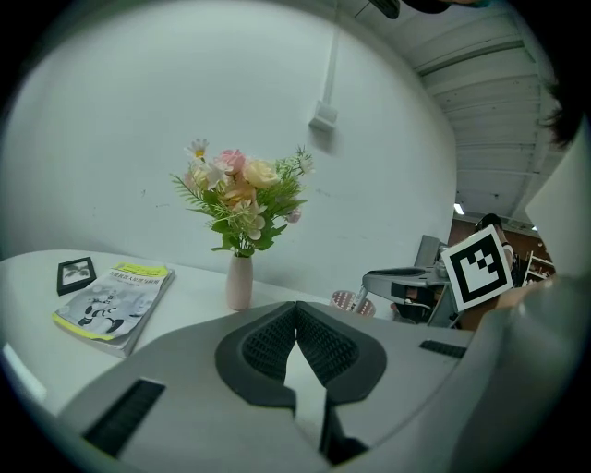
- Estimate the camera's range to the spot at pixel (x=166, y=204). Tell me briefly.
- Approximately 0.331 metres.
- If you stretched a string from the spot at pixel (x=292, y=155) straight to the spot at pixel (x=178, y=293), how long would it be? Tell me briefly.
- That's roughly 0.520 metres.
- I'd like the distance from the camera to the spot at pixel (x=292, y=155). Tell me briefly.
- I'd estimate 0.424 metres.
